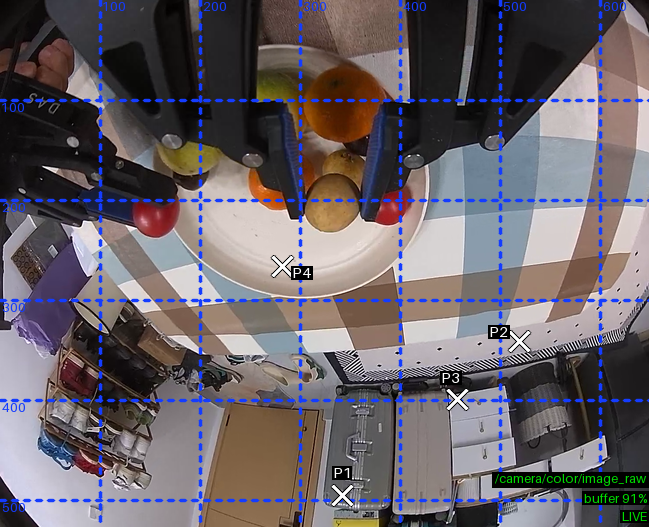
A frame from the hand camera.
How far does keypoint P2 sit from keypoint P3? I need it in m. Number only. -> 0.63
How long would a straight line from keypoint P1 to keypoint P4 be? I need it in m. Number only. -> 1.86
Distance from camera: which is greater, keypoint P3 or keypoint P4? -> keypoint P3
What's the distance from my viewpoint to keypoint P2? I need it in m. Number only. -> 1.30
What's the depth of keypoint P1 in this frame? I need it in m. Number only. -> 1.30
